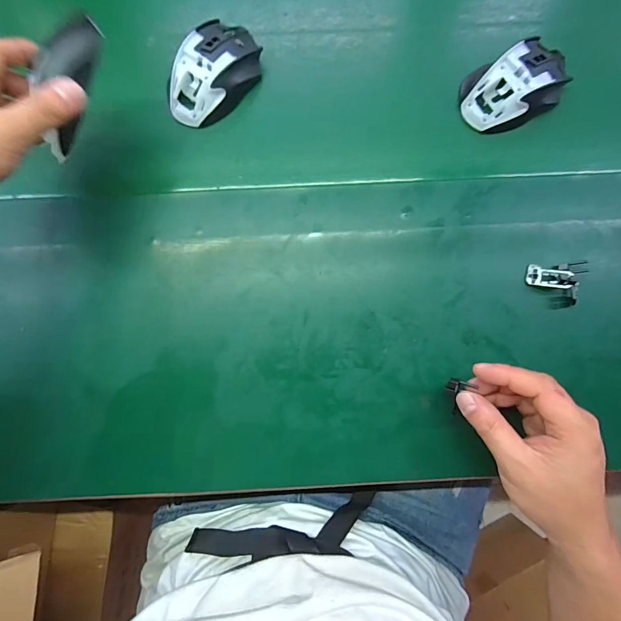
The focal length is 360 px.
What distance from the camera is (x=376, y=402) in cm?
35.8

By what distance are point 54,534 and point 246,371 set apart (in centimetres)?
44.3

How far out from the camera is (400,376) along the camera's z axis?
359 mm

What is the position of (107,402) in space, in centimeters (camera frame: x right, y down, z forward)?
(-20.2, 9.1, 35.6)

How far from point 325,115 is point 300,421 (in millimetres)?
329

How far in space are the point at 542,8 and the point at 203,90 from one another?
38.1cm

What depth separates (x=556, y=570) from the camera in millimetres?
297

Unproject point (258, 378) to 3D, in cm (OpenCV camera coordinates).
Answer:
(-5.2, 6.8, 35.8)

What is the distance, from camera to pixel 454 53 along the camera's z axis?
385 millimetres

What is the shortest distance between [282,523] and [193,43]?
486 mm

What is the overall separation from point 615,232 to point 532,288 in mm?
99

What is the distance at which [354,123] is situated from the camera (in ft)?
1.290

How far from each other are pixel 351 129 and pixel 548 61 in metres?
0.197

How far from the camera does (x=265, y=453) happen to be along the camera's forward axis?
353mm

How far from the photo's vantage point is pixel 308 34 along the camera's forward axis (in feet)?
1.298

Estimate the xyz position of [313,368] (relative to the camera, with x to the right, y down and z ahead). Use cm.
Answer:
(0.3, 5.8, 35.8)

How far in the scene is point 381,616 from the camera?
0.290 m

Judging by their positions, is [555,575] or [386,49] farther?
[386,49]

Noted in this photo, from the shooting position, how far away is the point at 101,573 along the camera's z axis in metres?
0.533
